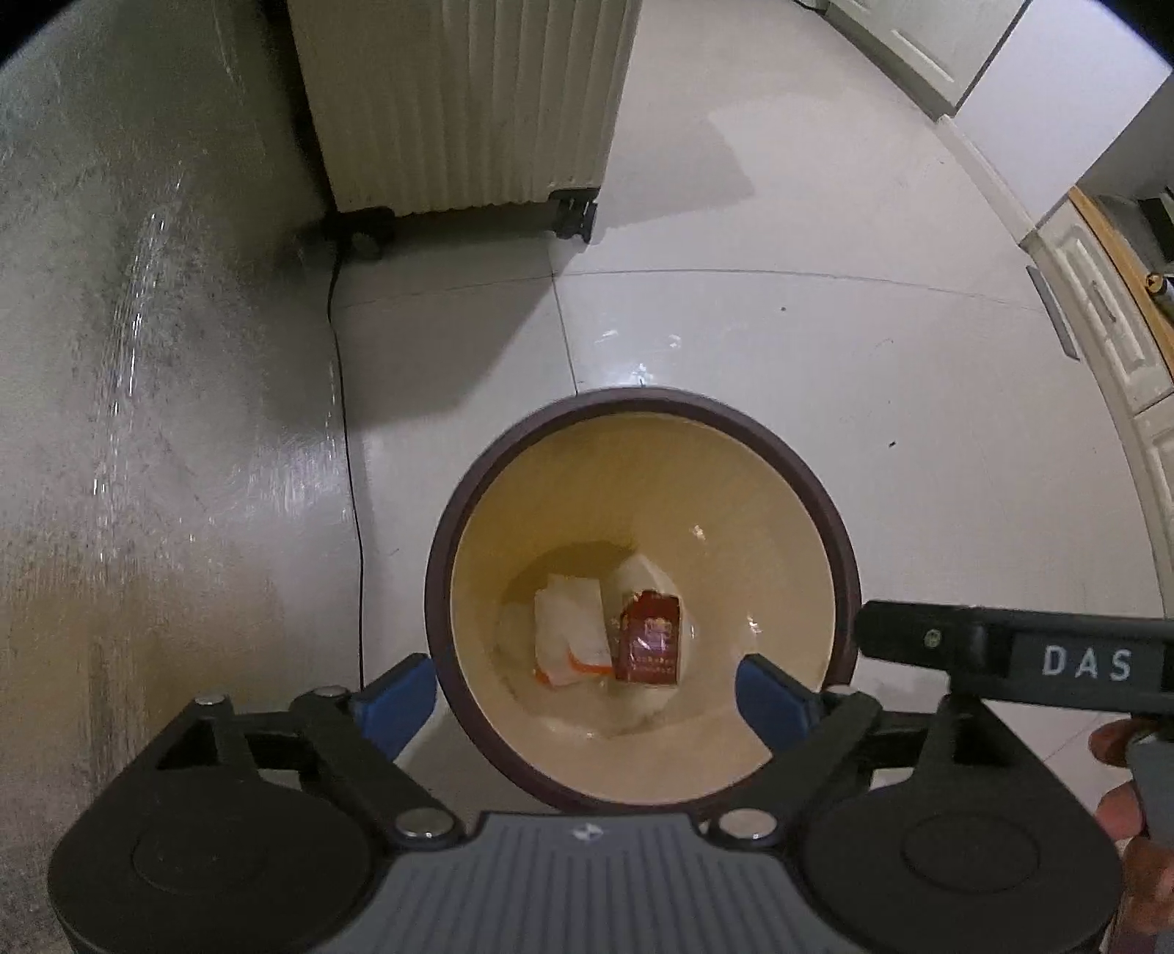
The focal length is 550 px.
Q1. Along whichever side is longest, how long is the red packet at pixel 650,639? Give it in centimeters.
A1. 9.0 cm

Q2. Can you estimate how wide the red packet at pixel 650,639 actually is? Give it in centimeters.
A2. 6.1 cm

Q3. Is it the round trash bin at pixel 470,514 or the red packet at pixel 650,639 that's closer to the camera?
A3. the round trash bin

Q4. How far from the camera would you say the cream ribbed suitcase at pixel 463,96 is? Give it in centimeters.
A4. 42.4 cm

